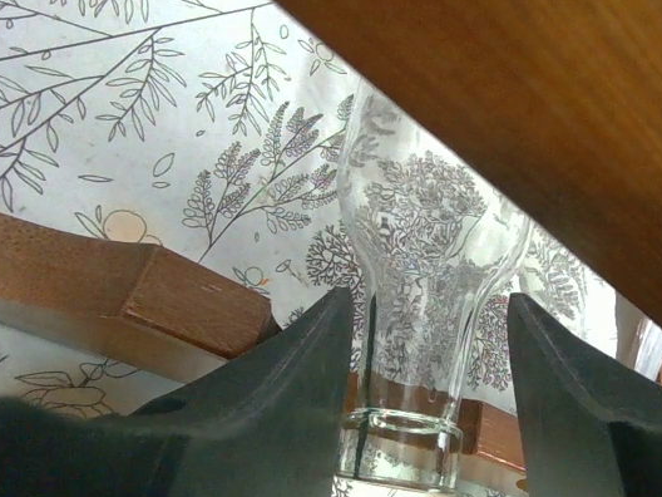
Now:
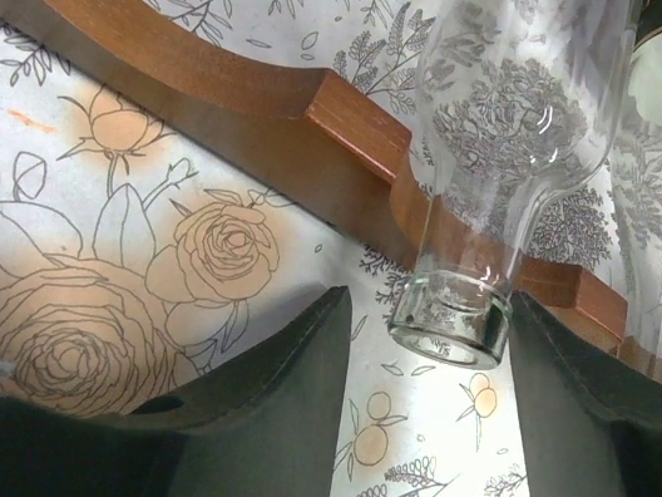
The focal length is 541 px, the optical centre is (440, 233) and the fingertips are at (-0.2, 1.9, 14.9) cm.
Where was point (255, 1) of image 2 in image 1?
[90, 127]
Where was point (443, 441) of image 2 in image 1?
out of view
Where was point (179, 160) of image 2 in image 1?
out of view
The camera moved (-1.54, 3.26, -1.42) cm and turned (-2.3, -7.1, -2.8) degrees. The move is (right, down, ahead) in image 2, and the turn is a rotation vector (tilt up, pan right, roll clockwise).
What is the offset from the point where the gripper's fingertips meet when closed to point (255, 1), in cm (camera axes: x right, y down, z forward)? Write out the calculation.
Match in image 1: (90, 127)
Lens distortion: small
With the camera's turn undone = (90, 127) rotated by (2.3, 7.1, 2.8) degrees = (181, 98)
Shift in y = 98 - 1 = 97 px
Pixels from centre = 98 - 233 = -135 px
Depth = (focal length * move down - pixels from centre * move ahead) / shift = (541 * 3.26 - (-135) * (-1.42)) / 97 = (1763.66 - 191.7) / 97 = 1571.96 / 97 = 16.2 cm
Right of the camera = (x - centre x) * depth / focal length = (255 - 440) * 16.2 / 541 = -5.5 cm
Down from the camera = (y - centre y) * depth / focal length = (1 - 233) * 16.2 / 541 = -6.9 cm
From the fingertips = (right, down, depth) - fingertips = (-5.5, -6.9, 16.2) - (-0.2, 1.9, 14.9) = (-5.3, -8.8, 1.3) cm
Between the fingers? no
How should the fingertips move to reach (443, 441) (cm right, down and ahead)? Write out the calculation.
Match in image 1: out of view, so can't triangulate
Depth by eye ~ 16.7 cm
Right of the camera = (x - centre x) * depth / focal length = (443 - 440) * 16.7 / 541 = 0.1 cm
Down from the camera = (y - centre y) * depth / focal length = (441 - 233) * 16.7 / 541 = 6.4 cm
From the fingertips = (right, down, depth) - fingertips = (0.1, 6.4, 16.7) - (-0.2, 1.9, 14.9) = (0.3, 4.5, 1.8) cm
Between the fingers? no
